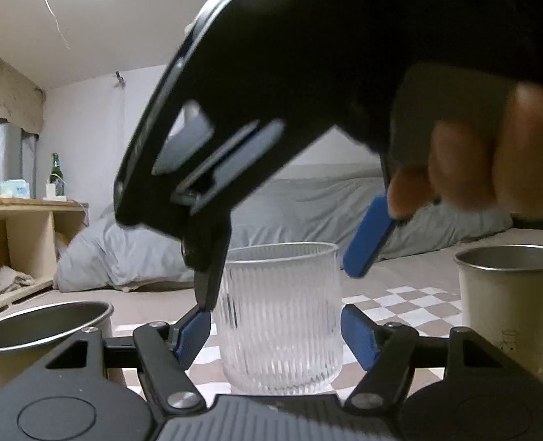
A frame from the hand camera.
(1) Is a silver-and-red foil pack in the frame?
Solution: No.
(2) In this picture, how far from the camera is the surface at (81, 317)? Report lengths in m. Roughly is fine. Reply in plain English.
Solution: 0.14 m, roughly.
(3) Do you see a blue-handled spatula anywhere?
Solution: No.
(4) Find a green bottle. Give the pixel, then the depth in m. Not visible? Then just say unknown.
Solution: (56, 173), 1.19 m
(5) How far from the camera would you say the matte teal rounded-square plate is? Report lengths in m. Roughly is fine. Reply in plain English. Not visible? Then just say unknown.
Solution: unknown
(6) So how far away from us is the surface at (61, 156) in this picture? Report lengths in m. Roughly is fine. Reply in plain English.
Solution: Looks like 1.25 m.
